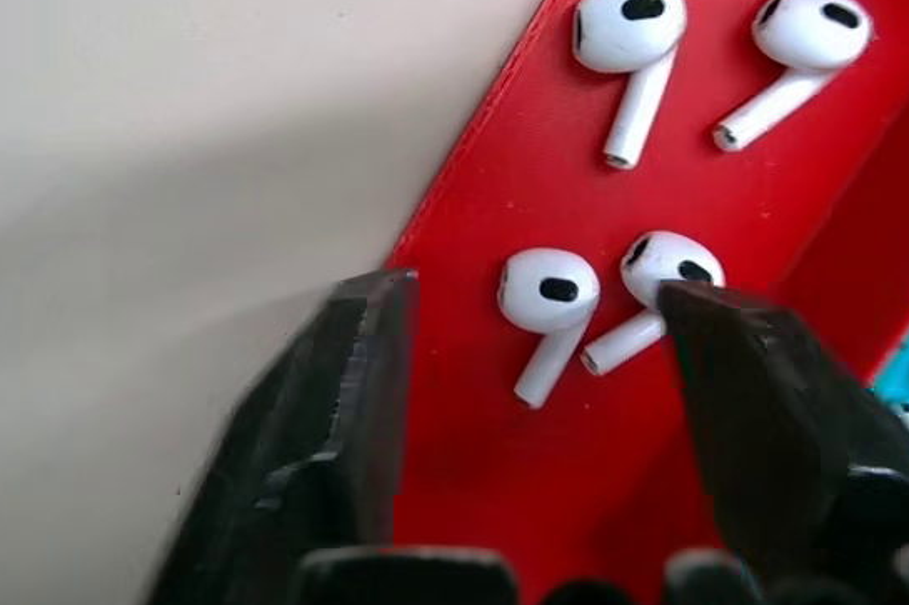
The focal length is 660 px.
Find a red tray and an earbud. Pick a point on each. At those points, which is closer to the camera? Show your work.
Red tray: pixel (843, 217), depth ≈ 12.6 cm
Earbud: pixel (627, 20), depth ≈ 10.2 cm
Depths: 10.2 < 12.6
Closer to the camera: earbud
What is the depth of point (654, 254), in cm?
11.6
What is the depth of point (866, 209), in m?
0.122
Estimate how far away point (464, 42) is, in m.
0.112
